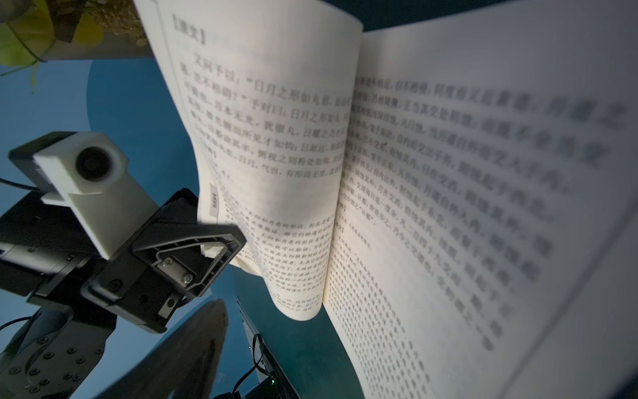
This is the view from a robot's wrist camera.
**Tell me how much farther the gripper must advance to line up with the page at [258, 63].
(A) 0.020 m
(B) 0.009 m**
A

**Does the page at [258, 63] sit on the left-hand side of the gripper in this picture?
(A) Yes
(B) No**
A

